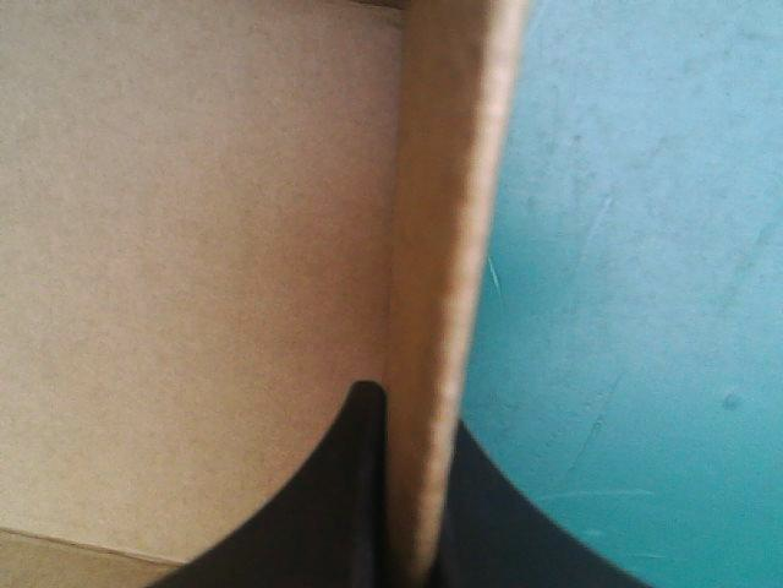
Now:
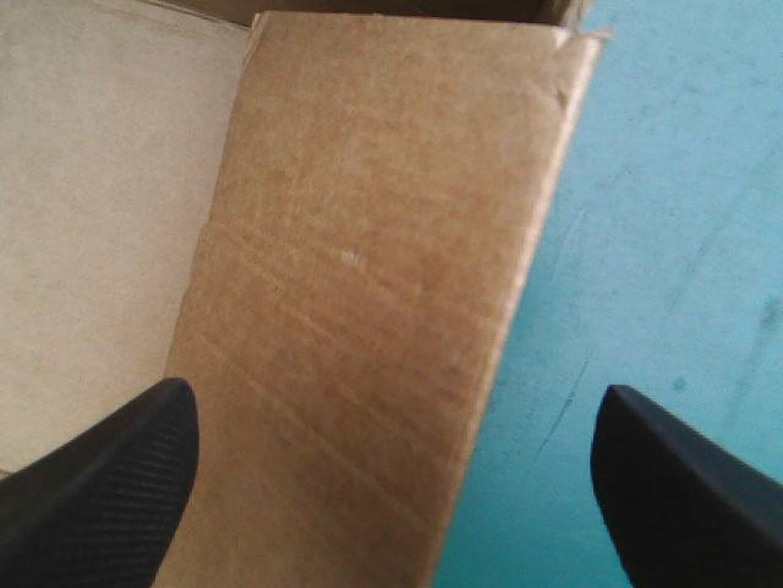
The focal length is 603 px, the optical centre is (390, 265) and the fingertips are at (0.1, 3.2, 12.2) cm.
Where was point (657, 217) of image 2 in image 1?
[705, 202]
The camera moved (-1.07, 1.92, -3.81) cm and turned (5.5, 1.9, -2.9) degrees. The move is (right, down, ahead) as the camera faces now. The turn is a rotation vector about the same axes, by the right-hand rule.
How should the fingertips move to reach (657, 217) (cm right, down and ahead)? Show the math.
Same point in image 1: (705, 202)
Lens distortion: small
With the camera's turn undone = (705, 202) rotated by (-5.5, -1.9, 2.9) degrees = (680, 276)
Disparity in y = 276 - 217 = 59 px
Pixels from centre = 276 - 265 = 11 px
Depth = (focal length * move down - pixels from centre * move ahead) / disparity = (603 * 1.92 - 11 * (-3.81)) / 59 = (1157.76 - (-41.91)) / 59 = 1199.67 / 59 = 20.3 cm
Right of the camera = (x - centre x) * depth / focal length = (657 - 390) * 20.3 / 603 = 9.0 cm
Down from the camera = (y - centre y) * depth / focal length = (217 - 265) * 20.3 / 603 = -1.6 cm
Offset = (right, down, depth) - fingertips = (9.0, -1.6, 20.3) - (0.1, 3.2, 12.2) = (8.9, -4.8, 8.1) cm
Between the fingers? no
